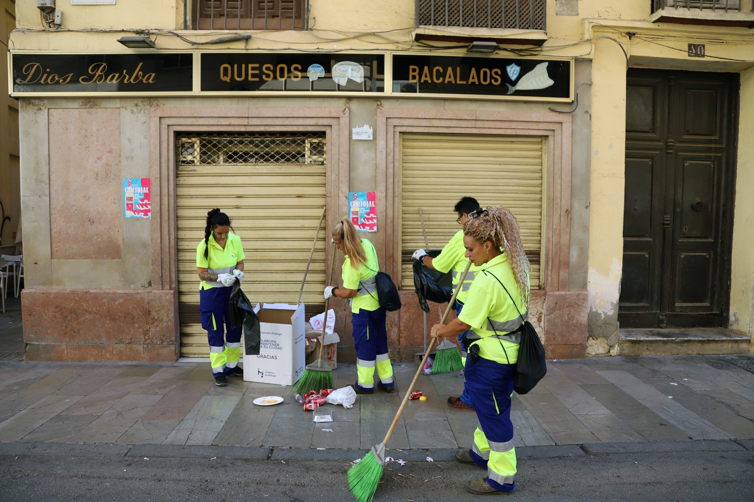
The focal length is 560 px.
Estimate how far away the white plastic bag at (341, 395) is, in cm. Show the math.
Edges: (326, 397), (356, 397)
True size: about 29.6 cm
Apparent size = 356 - 326 = 30 px
Depth = focal length * true size / apparent size = 560 * 29.6 / 30 = 552.5 cm
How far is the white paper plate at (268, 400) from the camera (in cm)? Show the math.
Edges: (253, 402), (283, 399)
True size: about 31.4 cm
Apparent size = sqrt((283 - 253)^2 + (402 - 399)^2) = 30 px
Depth = focal length * true size / apparent size = 560 * 31.4 / 30 = 586.1 cm
